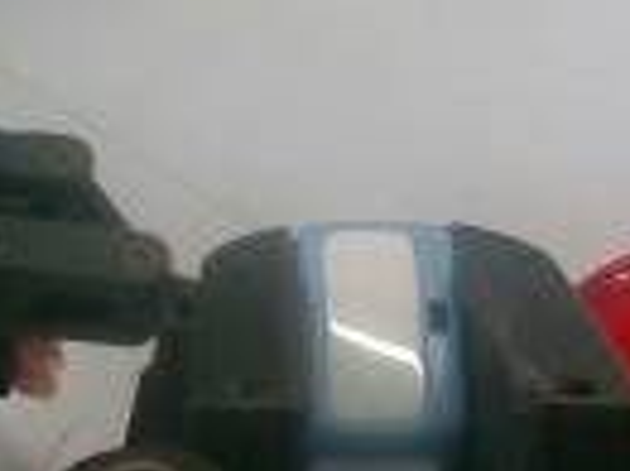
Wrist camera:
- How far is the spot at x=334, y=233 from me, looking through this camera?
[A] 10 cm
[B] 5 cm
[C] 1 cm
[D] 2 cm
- A
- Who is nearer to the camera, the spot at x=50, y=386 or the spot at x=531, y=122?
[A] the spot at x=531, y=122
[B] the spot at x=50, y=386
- B
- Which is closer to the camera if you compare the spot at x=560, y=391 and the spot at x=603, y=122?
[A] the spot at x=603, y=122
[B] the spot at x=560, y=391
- B
